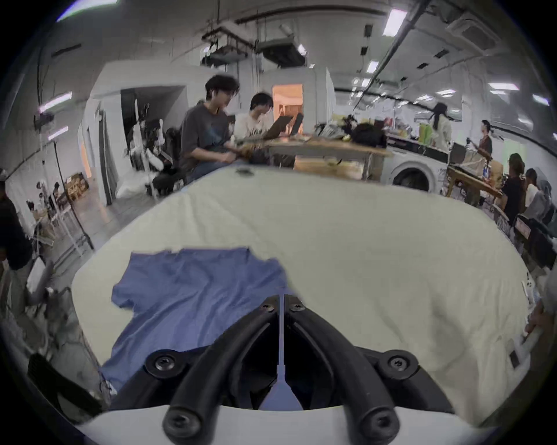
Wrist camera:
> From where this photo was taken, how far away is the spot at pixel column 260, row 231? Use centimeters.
43.0 centimeters
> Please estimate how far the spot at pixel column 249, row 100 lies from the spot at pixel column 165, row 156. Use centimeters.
407.8 centimeters
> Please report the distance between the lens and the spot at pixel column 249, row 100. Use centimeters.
455.4 centimeters
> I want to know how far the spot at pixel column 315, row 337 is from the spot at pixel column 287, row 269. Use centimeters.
26.4 centimeters
